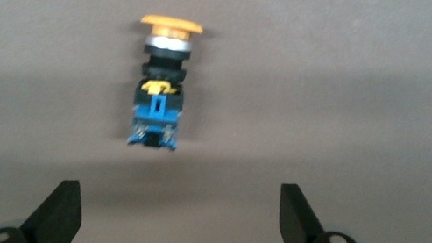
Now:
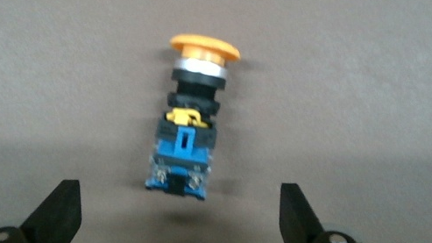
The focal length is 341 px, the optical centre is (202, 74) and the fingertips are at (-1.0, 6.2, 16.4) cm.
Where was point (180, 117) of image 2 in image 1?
[153, 88]
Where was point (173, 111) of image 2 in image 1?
[147, 83]
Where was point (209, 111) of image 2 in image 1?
[177, 79]
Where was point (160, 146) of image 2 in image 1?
[138, 110]
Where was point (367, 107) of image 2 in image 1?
[310, 67]
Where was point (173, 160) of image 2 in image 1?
[149, 121]
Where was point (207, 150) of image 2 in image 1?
[176, 111]
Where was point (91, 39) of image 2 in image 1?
[68, 13]
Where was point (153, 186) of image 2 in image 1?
[133, 141]
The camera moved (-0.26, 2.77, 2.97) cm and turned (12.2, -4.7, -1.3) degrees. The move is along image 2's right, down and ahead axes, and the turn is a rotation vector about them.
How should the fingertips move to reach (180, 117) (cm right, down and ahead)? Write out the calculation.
In image 1: (153, 88)
Lens distortion: small
Without the rotation = (153, 88) rotated by (-12.2, 4.7, 1.3) degrees = (179, 161)
Disparity in y = 161 - 117 = 44 px
Pixels from centre = 161 - 74 = 87 px
Depth = (focal length × move down - pixels from centre × move ahead) / disparity = (341 × 2.77 - 87 × 2.97) / 44 = (944.57 - 258.39) / 44 = 686.18 / 44 = 15.6 cm
Right of the camera = (x - centre x) × depth / focal length = (180 - 202) × 15.6 / 341 = -1.0 cm
Down from the camera = (y - centre y) × depth / focal length = (117 - 74) × 15.6 / 341 = 2.0 cm
From the fingertips = (right, down, depth) - fingertips = (-1.0, 2.0, 15.6) - (-1.0, 6.2, 16.4) = (0.0, -4.2, -0.8) cm
Would closing now pinch that exact spot? no
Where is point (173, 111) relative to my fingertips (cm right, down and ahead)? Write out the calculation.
In image 1: (147, 83)
Lens distortion: small
Without the rotation = (147, 83) rotated by (-12.2, 4.7, 1.3) degrees = (173, 156)
Disparity in y = 156 - 111 = 45 px
Pixels from centre = 156 - 74 = 82 px
Depth = (focal length × move down - pixels from centre × move ahead) / disparity = (341 × 2.77 - 82 × 2.97) / 45 = (944.57 - 243.54) / 45 = 701.03 / 45 = 15.6 cm
Right of the camera = (x - centre x) × depth / focal length = (173 - 202) × 15.6 / 341 = -1.3 cm
Down from the camera = (y - centre y) × depth / focal length = (111 - 74) × 15.6 / 341 = 1.7 cm
From the fingertips = (right, down, depth) - fingertips = (-1.3, 1.7, 15.6) - (-1.0, 6.2, 16.4) = (-0.3, -4.5, -0.8) cm
Would closing now pinch that exact spot? no
